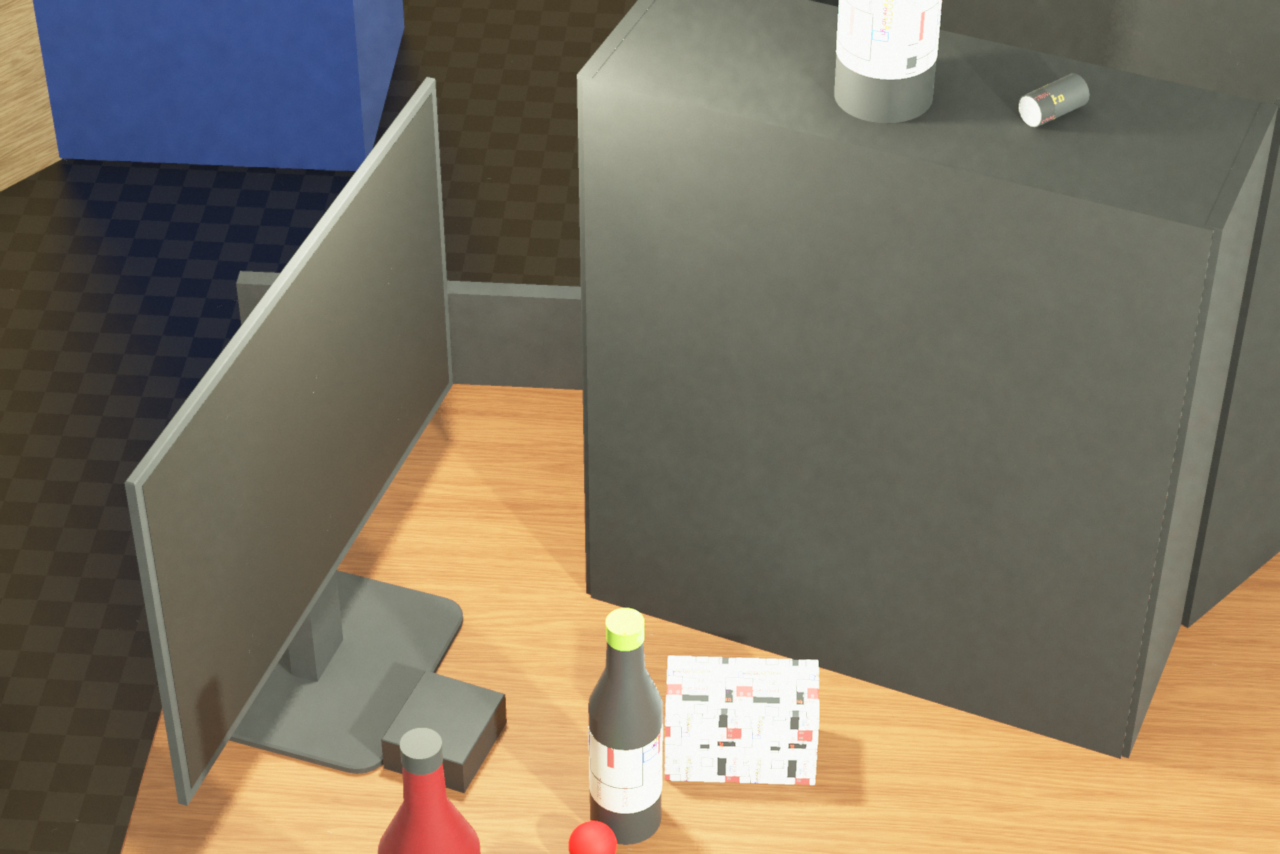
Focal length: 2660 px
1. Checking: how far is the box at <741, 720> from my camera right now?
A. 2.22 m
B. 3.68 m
A.
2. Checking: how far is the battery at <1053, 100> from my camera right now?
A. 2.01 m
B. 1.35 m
A.
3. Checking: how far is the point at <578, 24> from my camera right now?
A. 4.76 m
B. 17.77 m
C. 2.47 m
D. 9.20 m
A.
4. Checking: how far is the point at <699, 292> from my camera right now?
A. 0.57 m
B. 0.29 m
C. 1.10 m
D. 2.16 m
D.
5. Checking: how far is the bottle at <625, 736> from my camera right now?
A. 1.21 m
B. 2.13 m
B.
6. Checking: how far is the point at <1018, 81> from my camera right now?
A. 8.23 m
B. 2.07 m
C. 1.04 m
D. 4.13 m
B.
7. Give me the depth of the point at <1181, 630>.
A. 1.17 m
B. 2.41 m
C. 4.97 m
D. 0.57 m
B.
